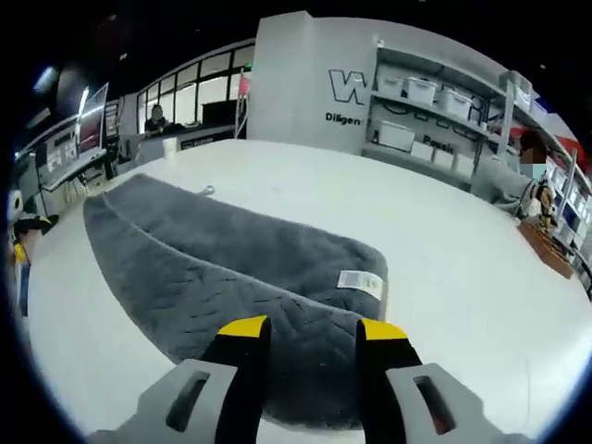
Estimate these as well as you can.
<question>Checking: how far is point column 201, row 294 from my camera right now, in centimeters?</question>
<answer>about 15.7 cm</answer>
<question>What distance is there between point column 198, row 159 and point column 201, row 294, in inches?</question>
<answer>about 24.5 in</answer>
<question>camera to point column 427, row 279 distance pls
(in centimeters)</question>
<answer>about 21.5 cm</answer>
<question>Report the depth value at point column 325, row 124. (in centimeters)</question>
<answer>about 229.5 cm</answer>
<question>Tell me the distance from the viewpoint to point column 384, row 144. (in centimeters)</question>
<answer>about 184.3 cm</answer>
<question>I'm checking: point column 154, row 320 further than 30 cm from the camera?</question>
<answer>no</answer>
